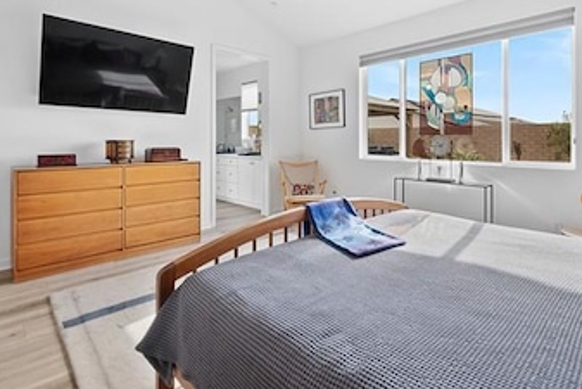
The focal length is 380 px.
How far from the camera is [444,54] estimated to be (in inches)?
153

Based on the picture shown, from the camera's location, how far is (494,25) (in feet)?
10.9

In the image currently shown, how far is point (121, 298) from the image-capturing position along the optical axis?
2.84 m

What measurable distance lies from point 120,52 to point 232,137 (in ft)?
12.1

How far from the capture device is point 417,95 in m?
4.27

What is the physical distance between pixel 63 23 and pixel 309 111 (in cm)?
312

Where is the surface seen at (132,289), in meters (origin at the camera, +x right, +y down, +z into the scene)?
(-1.16, 0.65, 2.99)

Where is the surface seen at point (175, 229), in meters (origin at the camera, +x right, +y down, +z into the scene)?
(-1.16, 0.30, 4.01)

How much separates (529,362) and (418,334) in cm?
25

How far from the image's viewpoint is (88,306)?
2.70m

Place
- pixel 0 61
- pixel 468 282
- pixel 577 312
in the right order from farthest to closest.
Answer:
pixel 0 61 → pixel 468 282 → pixel 577 312

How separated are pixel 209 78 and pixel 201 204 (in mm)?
1459

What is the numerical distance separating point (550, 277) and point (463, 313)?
0.51m

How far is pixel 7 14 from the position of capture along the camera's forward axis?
3.12 meters

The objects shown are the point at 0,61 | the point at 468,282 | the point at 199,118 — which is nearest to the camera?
the point at 468,282

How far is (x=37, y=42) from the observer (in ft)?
10.8

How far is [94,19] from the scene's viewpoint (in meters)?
3.53

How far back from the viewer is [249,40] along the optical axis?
15.5ft

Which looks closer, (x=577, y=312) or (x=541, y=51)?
(x=577, y=312)

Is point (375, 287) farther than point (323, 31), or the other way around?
point (323, 31)

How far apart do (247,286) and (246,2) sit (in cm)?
409

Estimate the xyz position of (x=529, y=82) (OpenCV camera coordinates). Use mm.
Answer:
(2183, -1051, 3343)

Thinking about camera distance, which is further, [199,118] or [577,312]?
[199,118]
